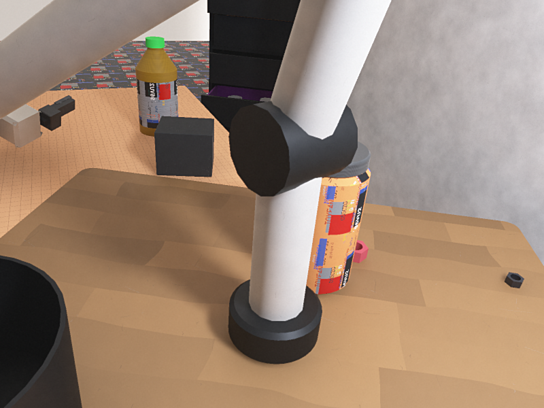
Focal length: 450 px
**I want to know how far the box at pixel (184,146) is from the camera. Use m.**
0.630 m.

**what is distance of the nut at pixel (514,280) to the camera
Use m.**
0.481 m.

**Looking at this photo, is the bottle at pixel (156,86) or pixel (327,66) farther from where the picture was taken?**
The bottle at pixel (156,86).

**Compute the depth of pixel (73,403) in camera coordinates. Use m.**
0.286 m.

**what is distance of pixel (542,11) to the camera
Use m.**
0.586 m.

